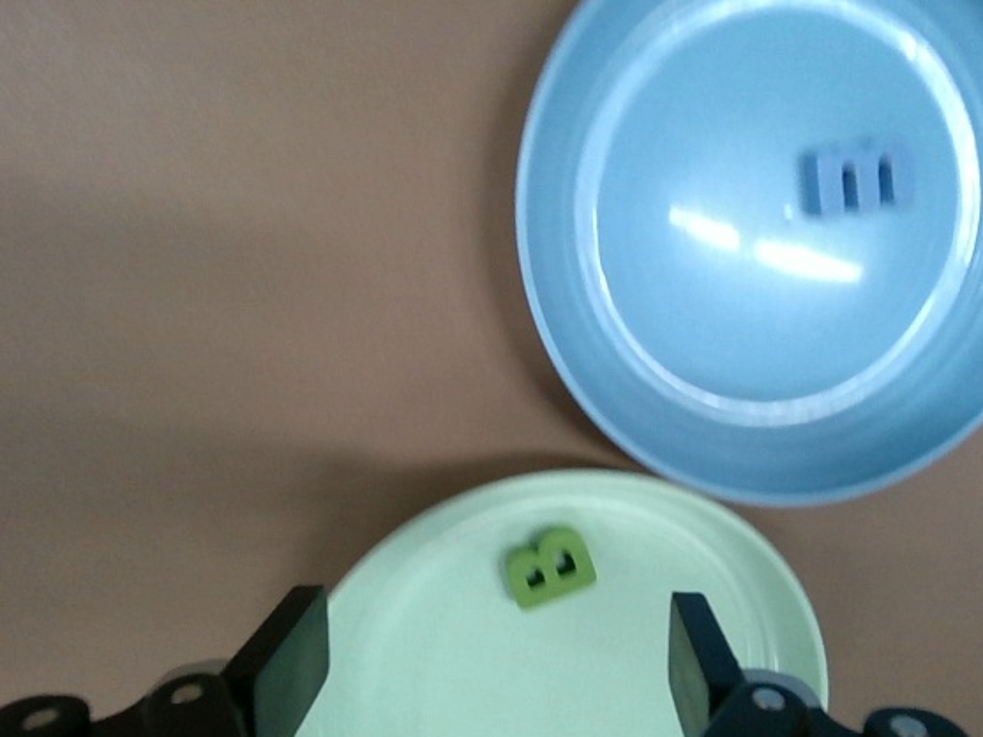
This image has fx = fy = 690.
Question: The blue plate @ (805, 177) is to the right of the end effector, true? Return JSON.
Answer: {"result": true}

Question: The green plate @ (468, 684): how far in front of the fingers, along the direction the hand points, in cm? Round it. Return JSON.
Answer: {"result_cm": 8}

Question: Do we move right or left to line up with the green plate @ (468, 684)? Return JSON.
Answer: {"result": "left"}

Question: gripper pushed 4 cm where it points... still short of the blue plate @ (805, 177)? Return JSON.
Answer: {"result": true}

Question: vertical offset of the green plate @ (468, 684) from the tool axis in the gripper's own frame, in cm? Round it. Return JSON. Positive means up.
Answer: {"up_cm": -6}

